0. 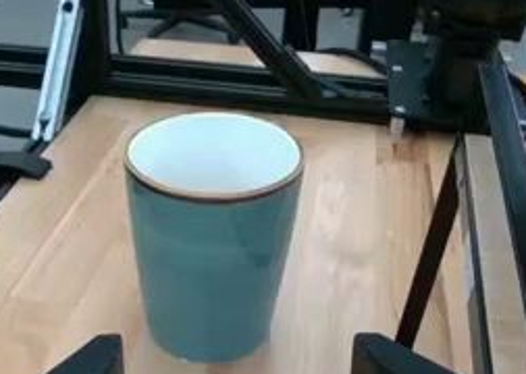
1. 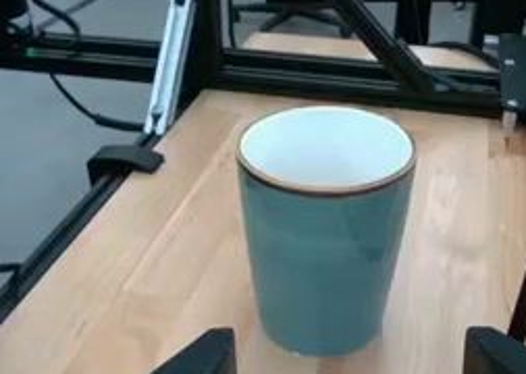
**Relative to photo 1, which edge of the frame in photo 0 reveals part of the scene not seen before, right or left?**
right

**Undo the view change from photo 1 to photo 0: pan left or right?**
left

